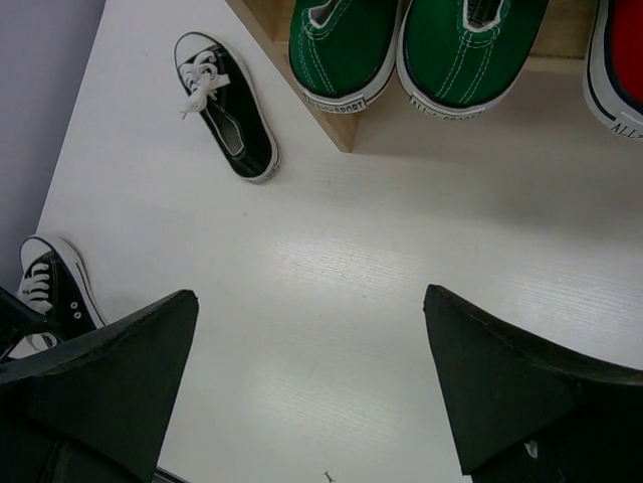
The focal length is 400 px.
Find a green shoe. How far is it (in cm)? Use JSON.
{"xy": [463, 50], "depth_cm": 16.5}
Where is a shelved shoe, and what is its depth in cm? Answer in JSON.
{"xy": [613, 83], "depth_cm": 18.2}
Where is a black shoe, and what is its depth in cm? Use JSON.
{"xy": [54, 289], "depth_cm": 54.6}
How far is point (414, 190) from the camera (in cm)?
45.1
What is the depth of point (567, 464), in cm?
6.6
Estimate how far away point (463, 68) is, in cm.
17.4
